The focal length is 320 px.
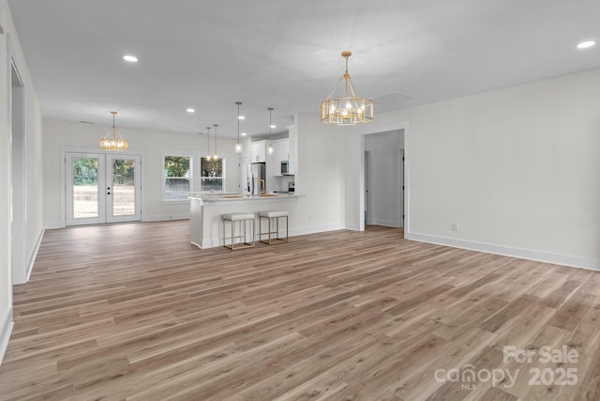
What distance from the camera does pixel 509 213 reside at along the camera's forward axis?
17.4 ft

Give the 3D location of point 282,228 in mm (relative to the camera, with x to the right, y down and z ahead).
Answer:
(-390, 633, 7227)

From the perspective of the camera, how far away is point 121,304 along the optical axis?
10.6ft

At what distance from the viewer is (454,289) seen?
3.65m

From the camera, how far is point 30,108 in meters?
4.95

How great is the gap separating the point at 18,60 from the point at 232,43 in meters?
2.38

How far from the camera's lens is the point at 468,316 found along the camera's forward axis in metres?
2.93

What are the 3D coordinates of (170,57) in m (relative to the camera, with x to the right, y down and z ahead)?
(-1.62, -1.78, 4.01)

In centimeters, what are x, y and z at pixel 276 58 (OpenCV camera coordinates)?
(-30, -178, 403)

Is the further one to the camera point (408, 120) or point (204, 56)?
point (408, 120)

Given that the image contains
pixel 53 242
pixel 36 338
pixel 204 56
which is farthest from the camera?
pixel 53 242

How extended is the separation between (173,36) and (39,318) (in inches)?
119

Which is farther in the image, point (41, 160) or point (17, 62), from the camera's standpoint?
point (41, 160)

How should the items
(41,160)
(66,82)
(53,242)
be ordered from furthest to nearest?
(41,160) → (53,242) → (66,82)

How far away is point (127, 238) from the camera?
6980 mm

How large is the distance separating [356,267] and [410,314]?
5.33 ft

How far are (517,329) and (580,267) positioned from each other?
2896 mm

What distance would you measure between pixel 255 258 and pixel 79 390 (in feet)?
11.0

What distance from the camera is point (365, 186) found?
8992mm

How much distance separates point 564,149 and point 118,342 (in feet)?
19.8

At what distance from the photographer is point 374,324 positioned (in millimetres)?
2777

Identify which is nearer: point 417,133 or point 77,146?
point 417,133

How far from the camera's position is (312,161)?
761 cm
